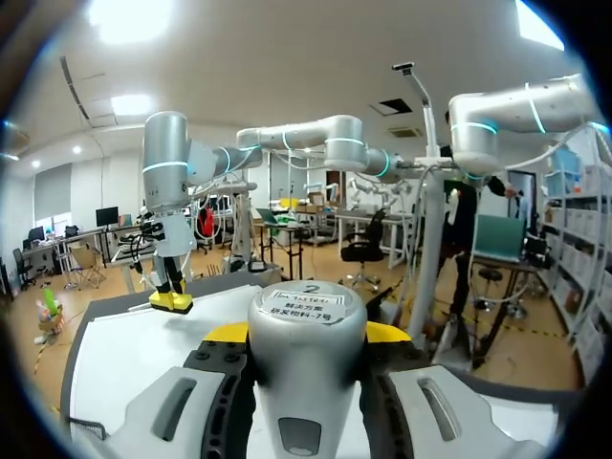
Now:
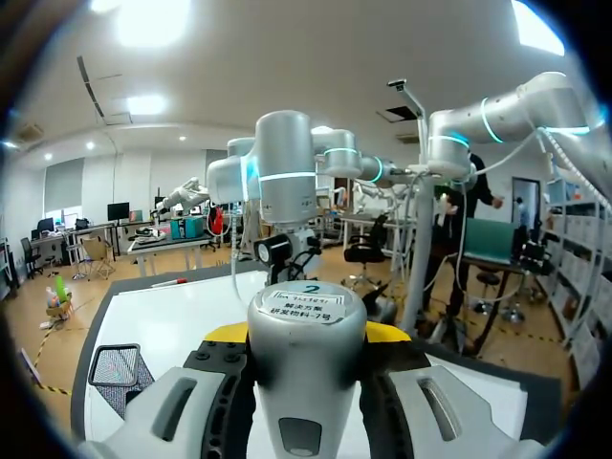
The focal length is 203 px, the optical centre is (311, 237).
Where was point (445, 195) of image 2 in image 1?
[455, 191]
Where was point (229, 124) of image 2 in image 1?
[217, 122]
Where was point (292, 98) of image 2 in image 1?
[282, 92]
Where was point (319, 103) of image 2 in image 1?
[311, 97]
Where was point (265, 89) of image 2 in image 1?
[254, 83]
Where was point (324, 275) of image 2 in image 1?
[320, 275]
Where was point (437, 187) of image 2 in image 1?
[446, 182]
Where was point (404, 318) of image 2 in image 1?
[411, 322]
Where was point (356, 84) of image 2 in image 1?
[349, 76]
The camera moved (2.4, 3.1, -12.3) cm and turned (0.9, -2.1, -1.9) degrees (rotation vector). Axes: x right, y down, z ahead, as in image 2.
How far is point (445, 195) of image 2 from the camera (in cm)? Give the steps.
Match in image 1: (455, 191)
Lens distortion: too large to triangulate
Estimated depth: about 83.2 cm
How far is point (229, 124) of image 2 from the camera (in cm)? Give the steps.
Match in image 1: (217, 122)
Lens distortion: too large to triangulate
Estimated depth: about 337.4 cm
